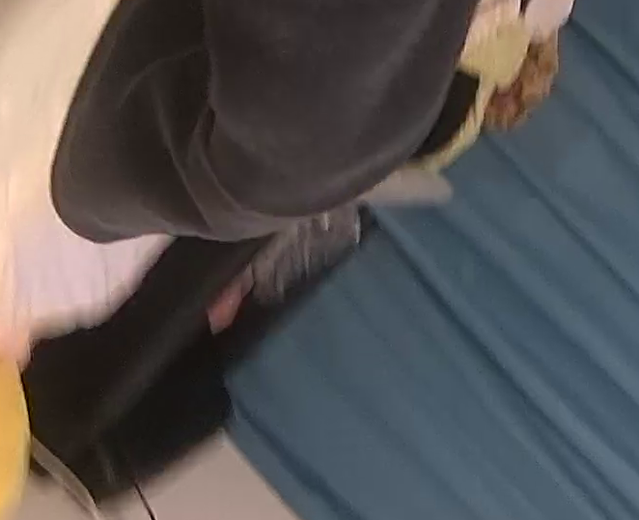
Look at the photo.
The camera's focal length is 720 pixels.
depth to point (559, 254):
1.54 m.
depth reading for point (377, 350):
1.69 m.
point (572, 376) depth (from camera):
1.54 m.
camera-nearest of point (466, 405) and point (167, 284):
Point (167, 284).
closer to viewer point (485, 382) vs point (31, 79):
Point (31, 79).
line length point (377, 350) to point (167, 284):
0.77 m.
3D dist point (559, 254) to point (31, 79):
1.36 m.
